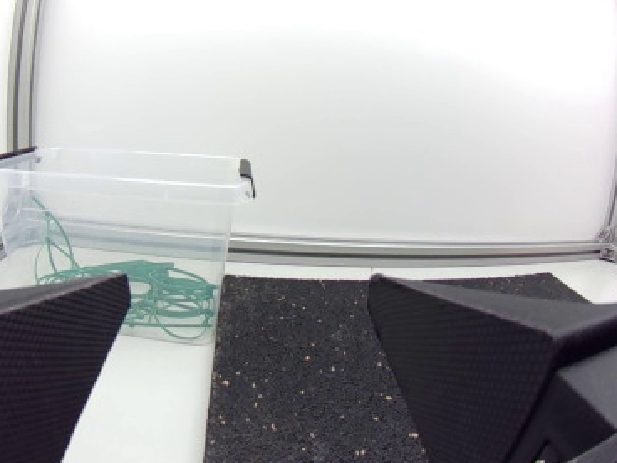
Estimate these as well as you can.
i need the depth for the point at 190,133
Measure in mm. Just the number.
573
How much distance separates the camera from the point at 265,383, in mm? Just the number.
319
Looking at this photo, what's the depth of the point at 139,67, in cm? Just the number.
52.3
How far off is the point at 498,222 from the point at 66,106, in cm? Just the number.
85.4
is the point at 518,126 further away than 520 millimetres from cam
yes
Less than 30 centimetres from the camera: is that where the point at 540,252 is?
no
